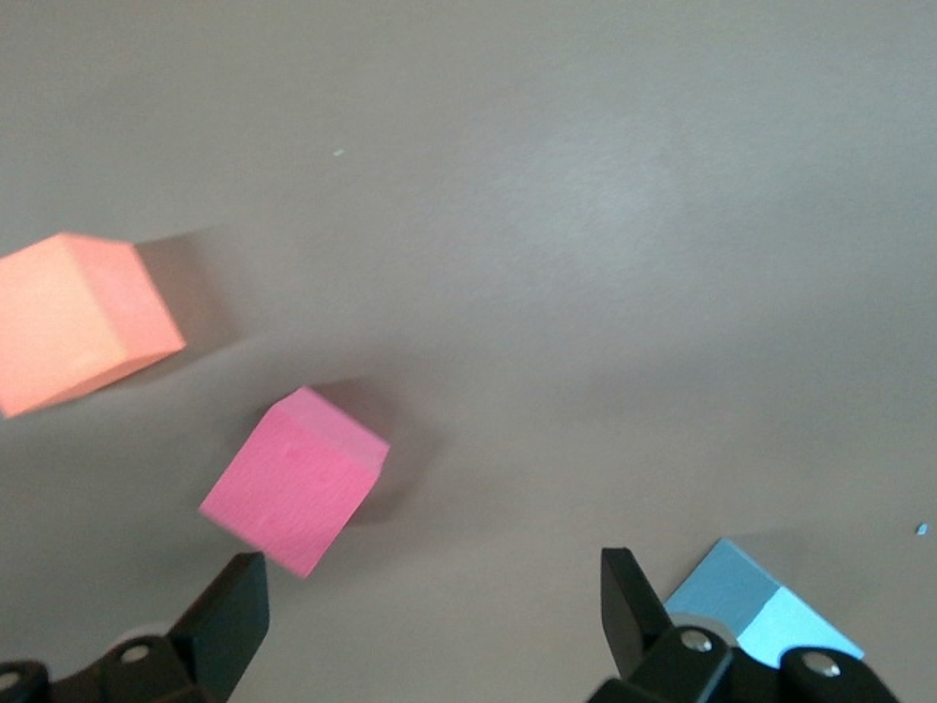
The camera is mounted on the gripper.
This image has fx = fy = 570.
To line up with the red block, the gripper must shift left.
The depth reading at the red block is 0.261 m.
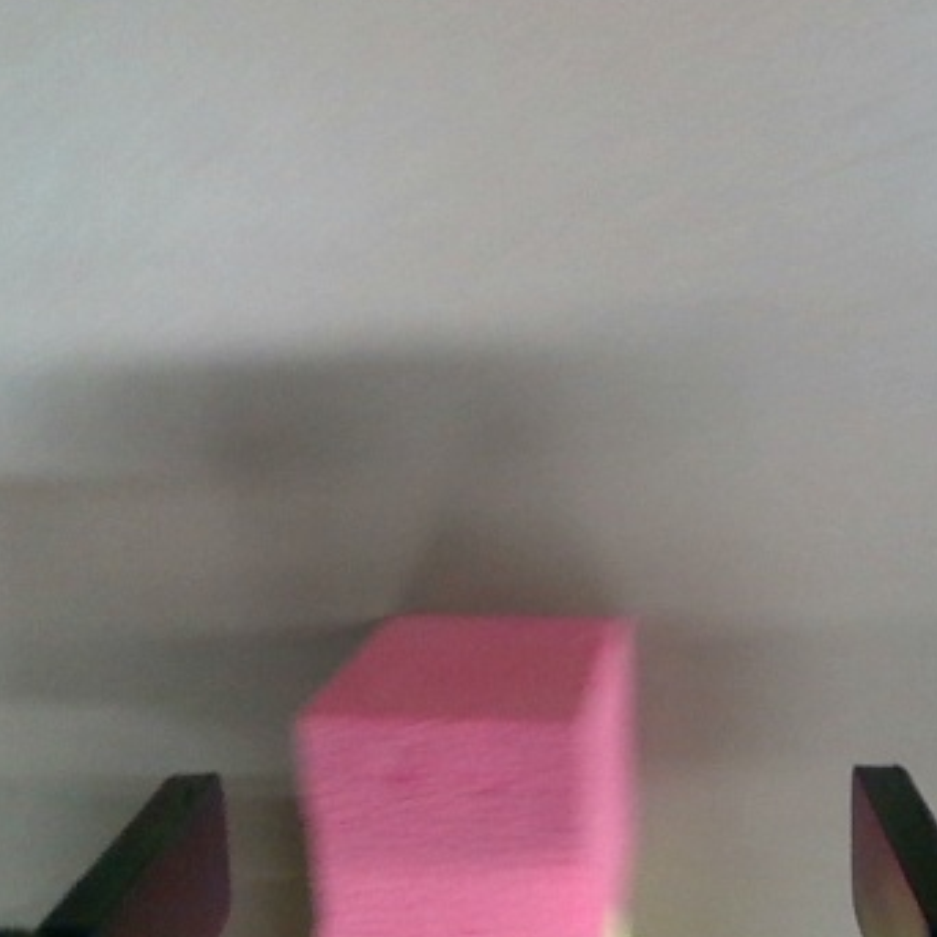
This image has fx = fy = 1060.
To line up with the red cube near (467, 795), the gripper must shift left.
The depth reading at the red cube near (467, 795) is 0.211 m.
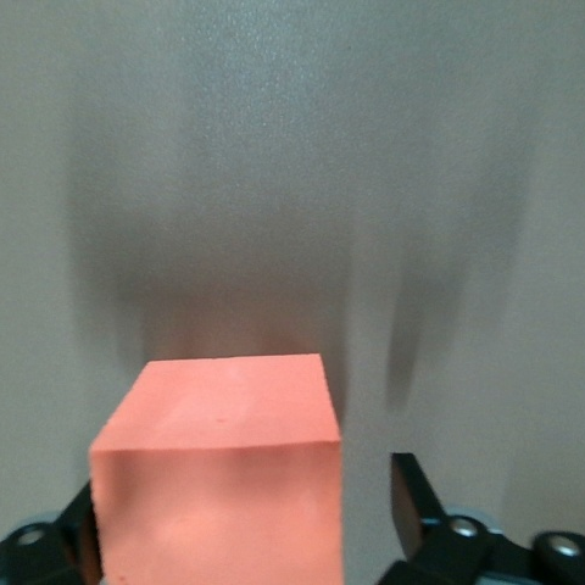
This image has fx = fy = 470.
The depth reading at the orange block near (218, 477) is 0.109 m.
